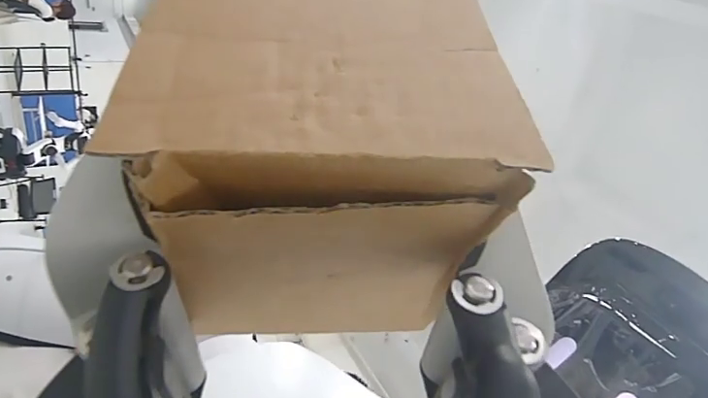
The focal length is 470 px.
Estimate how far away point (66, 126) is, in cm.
653.1
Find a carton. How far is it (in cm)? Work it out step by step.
Location: (317, 75)
Edge pixels: (91, 140), (543, 140)
Size in pixels = 543 - 91 = 452 px
Actual size ~ 8.1 cm
Depth = focal length * actual size / size in pixels = 470 * 8.1 / 452 = 8.4 cm
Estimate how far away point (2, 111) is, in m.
6.215
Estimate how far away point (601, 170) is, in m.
4.503
